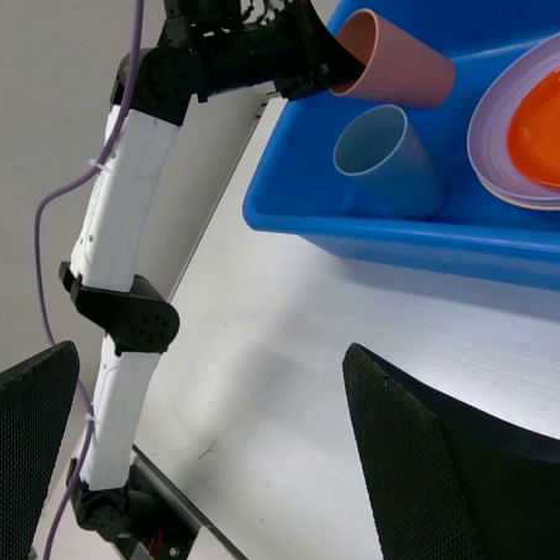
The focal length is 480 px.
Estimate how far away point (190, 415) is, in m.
0.734
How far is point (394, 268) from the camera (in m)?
0.575
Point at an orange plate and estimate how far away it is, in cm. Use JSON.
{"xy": [558, 128], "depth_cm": 46.6}
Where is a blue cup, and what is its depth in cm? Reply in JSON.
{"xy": [366, 155], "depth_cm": 54.5}
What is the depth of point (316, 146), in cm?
62.5
